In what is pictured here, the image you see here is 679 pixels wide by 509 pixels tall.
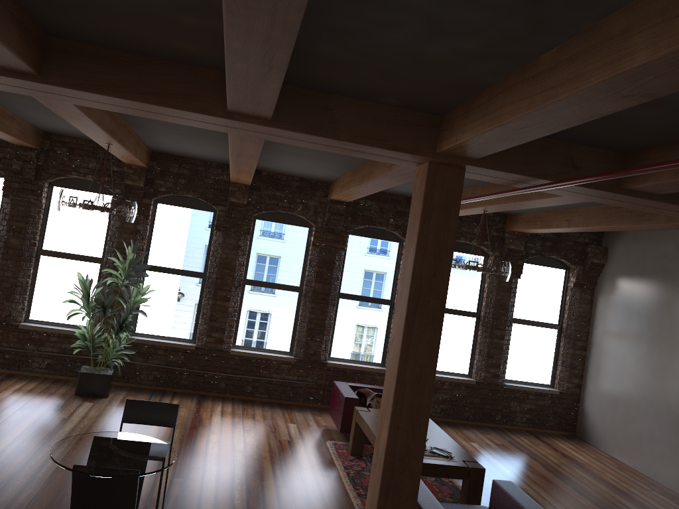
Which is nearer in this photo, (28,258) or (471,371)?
(28,258)

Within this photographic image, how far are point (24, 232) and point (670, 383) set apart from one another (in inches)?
356

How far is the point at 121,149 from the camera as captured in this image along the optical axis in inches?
265

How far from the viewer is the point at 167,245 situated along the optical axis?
8.75 meters

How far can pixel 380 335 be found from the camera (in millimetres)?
9268

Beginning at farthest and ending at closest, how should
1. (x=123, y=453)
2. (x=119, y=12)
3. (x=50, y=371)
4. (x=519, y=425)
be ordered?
(x=519, y=425), (x=50, y=371), (x=123, y=453), (x=119, y=12)

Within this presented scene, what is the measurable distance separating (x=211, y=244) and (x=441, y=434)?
4.36 m

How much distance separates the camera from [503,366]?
9.49 m

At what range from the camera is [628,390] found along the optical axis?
28.2ft

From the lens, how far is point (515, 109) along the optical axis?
300 cm

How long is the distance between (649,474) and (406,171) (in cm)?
595

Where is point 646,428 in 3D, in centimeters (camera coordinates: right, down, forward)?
(425, 278, 811)

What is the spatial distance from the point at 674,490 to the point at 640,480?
0.40 m

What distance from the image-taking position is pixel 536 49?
9.00 feet

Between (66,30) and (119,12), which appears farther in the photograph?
(66,30)

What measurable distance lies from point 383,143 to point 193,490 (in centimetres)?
360

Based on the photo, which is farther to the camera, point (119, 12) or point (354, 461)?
point (354, 461)

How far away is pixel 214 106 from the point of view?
3.89 metres

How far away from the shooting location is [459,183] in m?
4.31

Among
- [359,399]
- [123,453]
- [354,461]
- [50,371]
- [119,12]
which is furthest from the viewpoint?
[50,371]

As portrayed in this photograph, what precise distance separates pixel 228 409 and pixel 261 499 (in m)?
2.81

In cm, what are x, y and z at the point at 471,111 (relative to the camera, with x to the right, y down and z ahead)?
(81, -71, 361)

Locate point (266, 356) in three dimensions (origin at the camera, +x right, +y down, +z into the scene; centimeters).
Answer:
(-108, 194, 877)
